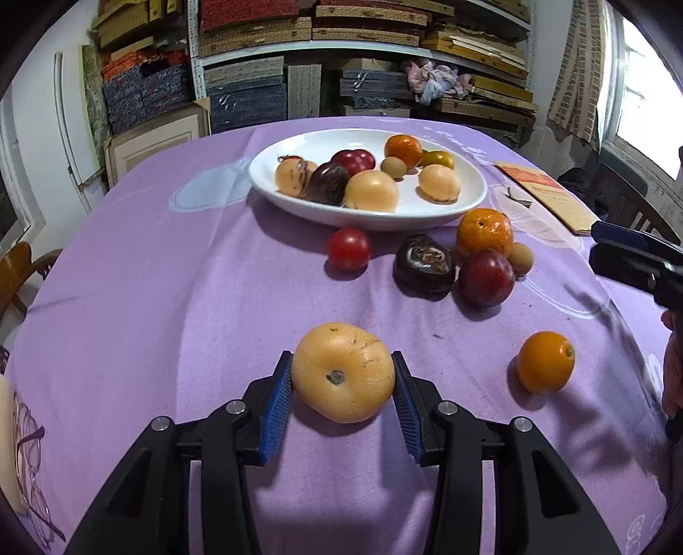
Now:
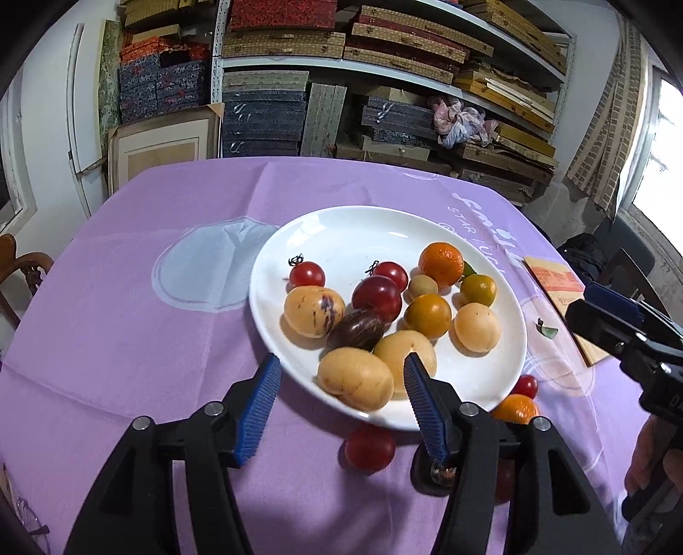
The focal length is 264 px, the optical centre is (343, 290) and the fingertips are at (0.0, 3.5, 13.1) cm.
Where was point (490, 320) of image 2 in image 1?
[446, 171]
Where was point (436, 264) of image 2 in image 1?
[397, 149]
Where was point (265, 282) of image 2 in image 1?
[261, 171]
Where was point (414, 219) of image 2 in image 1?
[381, 132]
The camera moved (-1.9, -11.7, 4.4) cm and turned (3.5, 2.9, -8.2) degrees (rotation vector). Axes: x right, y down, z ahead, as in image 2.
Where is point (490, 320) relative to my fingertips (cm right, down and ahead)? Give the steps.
Match in image 1: (446, 171)
Lens distortion: too large to triangulate
Depth ≈ 20.0 cm
Right of the camera ≈ 12.6 cm
Down from the camera ≈ 2.6 cm
Offset = (right, down, depth) − fingertips = (12.6, 2.6, 20.0) − (0.0, 3.5, 13.1) = (12.6, -0.9, 6.9) cm
Between the fingers? no
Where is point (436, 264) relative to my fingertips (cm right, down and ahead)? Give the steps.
Match in image 1: (397, 149)
Lens distortion: too large to triangulate
Depth ≈ 24.2 cm
Right of the camera ≈ 8.9 cm
Down from the camera ≈ -2.6 cm
Offset = (right, down, depth) − fingertips = (8.9, -2.6, 24.2) − (0.0, 3.5, 13.1) = (8.9, -6.1, 11.1) cm
Between the fingers? no
